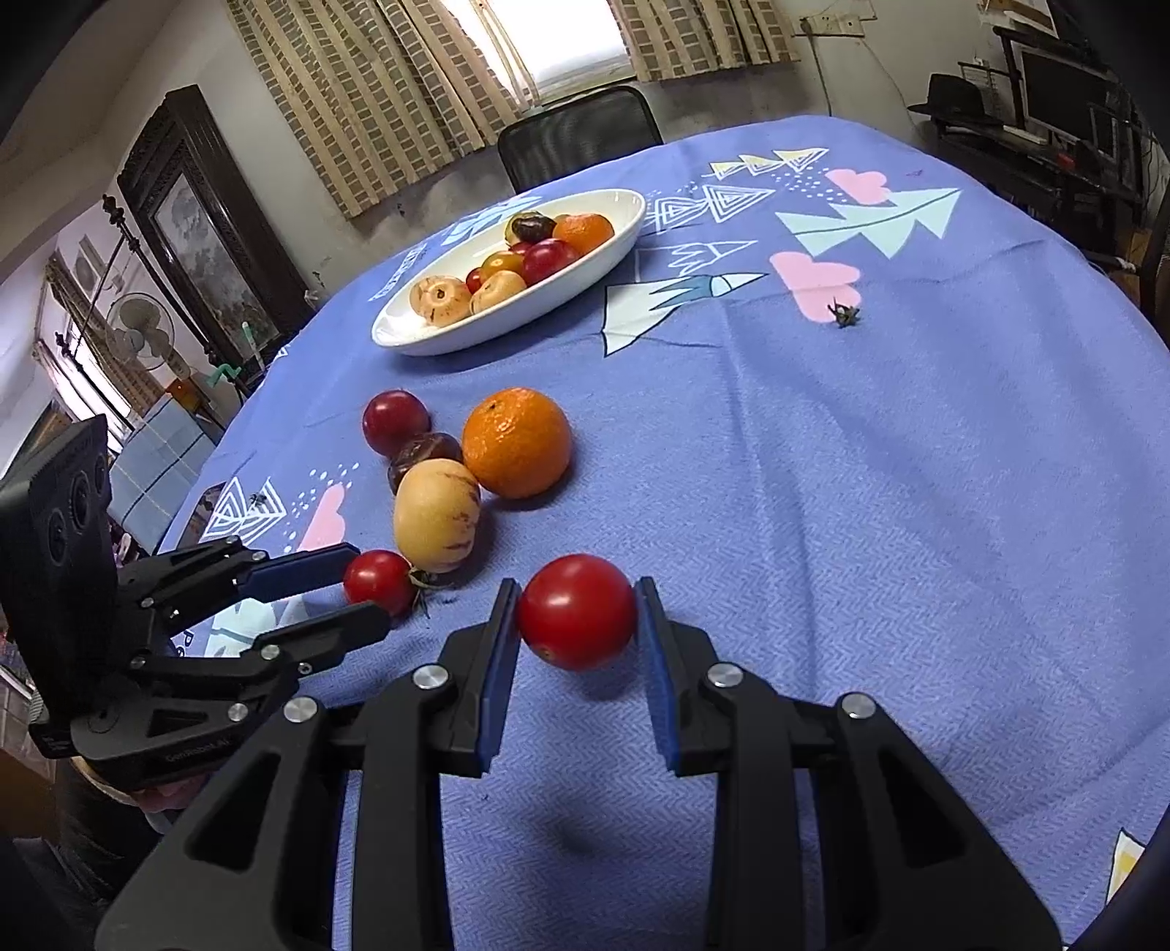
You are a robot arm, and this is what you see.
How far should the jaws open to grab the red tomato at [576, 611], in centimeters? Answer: Approx. 3.1 centimeters.
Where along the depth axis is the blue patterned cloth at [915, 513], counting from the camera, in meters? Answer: Approx. 0.117 meters.
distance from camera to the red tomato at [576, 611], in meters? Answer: Approx. 0.105 meters.
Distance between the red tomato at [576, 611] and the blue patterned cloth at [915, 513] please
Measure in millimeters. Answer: Approx. 113 millimeters.
